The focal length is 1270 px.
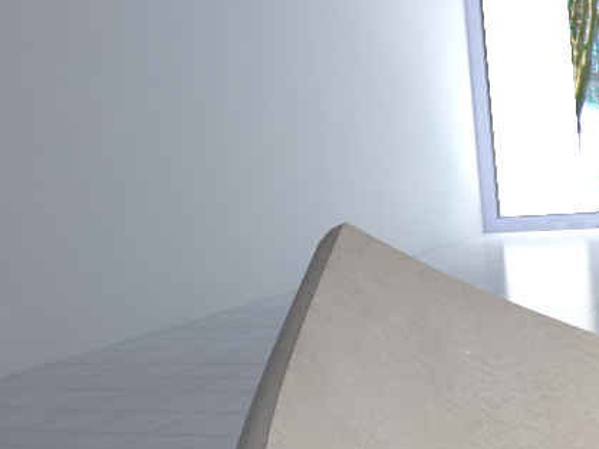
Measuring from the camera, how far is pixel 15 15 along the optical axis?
17.8 feet

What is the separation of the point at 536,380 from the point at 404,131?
7.24 m

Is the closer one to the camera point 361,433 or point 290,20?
point 361,433

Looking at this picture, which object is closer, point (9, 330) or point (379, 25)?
point (9, 330)

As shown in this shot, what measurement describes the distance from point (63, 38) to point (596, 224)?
4948mm

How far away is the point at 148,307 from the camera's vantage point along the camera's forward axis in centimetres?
615

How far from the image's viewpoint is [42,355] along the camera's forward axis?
5.51m

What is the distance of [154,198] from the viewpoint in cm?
621

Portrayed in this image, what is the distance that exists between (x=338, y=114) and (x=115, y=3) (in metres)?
2.16

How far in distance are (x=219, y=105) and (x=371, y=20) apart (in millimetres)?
1935

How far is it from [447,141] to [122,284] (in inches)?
153

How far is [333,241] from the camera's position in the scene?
142cm

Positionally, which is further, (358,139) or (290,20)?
(358,139)

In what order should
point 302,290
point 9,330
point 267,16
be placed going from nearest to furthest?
point 302,290
point 9,330
point 267,16

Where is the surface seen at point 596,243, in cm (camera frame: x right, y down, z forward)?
(196, 13, 827)

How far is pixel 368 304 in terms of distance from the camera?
1.40 meters

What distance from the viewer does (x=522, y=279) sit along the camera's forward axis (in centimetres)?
680

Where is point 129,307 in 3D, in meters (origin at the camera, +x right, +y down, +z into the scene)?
(-0.78, 0.38, 6.02)

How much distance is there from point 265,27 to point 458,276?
5.83ft

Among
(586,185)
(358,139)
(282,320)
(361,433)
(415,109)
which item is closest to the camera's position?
(361,433)

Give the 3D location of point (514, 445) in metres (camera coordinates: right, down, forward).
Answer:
(0.24, 0.24, 1.40)

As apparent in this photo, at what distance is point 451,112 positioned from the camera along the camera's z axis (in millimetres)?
9357

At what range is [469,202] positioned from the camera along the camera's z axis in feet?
31.4
